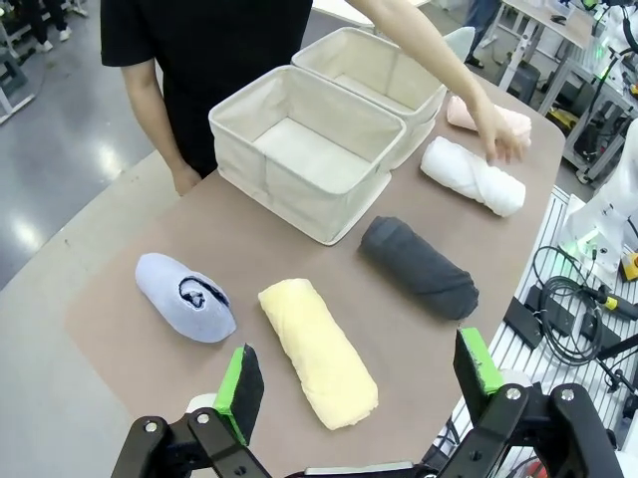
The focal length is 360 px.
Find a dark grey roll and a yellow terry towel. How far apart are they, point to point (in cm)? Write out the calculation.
Dark grey roll: at (391, 244), depth ≈ 54.7 cm
Yellow terry towel: at (340, 388), depth ≈ 43.3 cm
Gap in the image plane ≈ 20.1 cm
Depth gap = 54.7 - 43.3 = 11.4 cm
Distance = √(gap in the image plane² + depth gap²) = √(20.1² + 11.4²) = 23.1 cm
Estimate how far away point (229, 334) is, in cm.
51.2
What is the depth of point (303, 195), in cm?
53.4
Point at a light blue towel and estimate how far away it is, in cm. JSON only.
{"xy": [193, 304], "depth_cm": 36.3}
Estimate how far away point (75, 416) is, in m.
1.113
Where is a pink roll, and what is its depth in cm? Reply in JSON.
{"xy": [460, 117], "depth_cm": 76.1}
